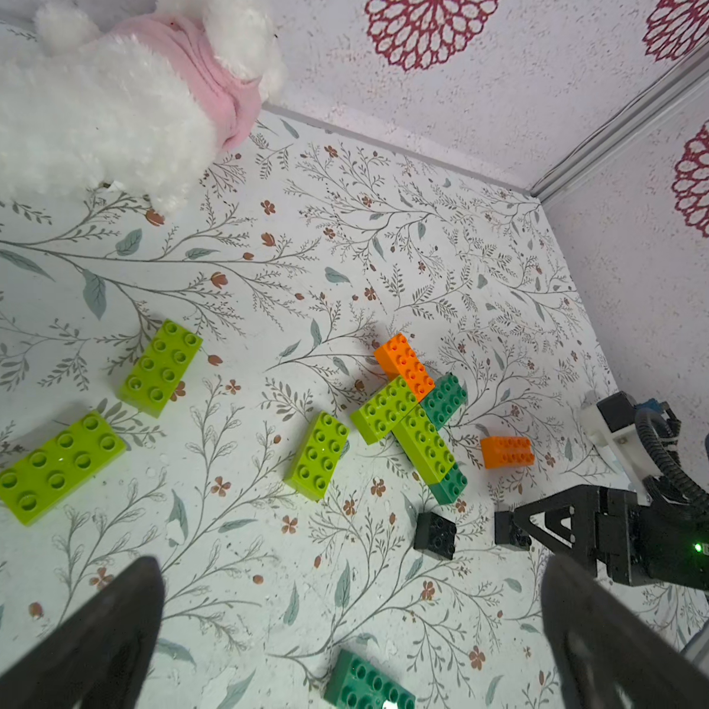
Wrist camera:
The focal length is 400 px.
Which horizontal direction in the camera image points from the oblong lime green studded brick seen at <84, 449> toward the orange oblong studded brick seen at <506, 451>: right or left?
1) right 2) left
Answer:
1) right
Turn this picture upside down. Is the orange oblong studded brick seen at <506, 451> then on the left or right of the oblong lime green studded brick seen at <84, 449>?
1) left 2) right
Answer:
1) left
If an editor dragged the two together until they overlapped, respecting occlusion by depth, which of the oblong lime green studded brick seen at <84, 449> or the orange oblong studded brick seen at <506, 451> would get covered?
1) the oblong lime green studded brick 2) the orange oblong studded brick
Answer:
2) the orange oblong studded brick
